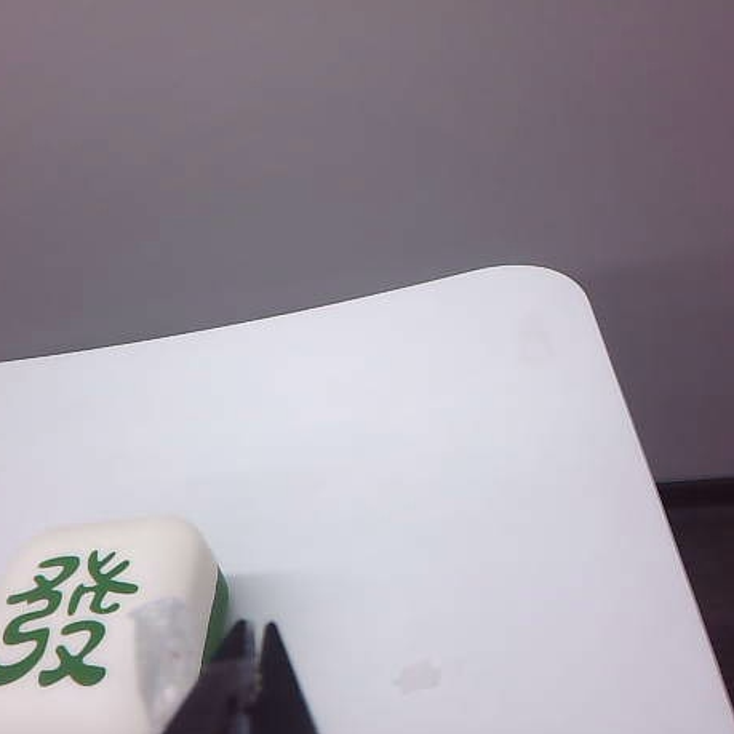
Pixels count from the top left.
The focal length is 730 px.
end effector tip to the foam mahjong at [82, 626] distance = 194 millimeters
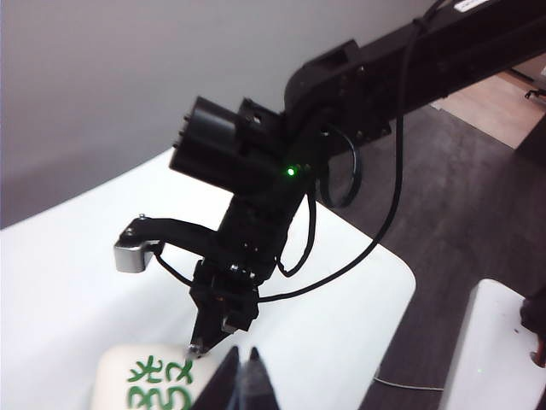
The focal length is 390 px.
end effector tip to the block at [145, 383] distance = 336 millimeters
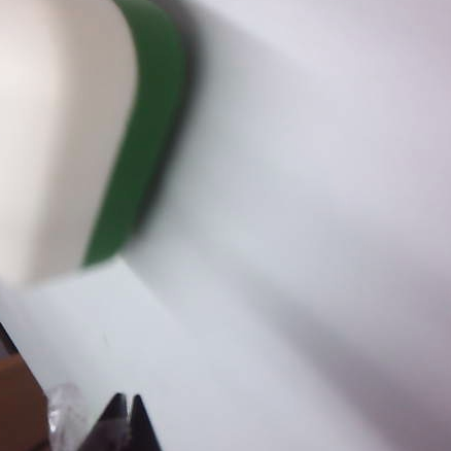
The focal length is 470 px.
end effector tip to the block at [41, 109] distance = 74 millimeters
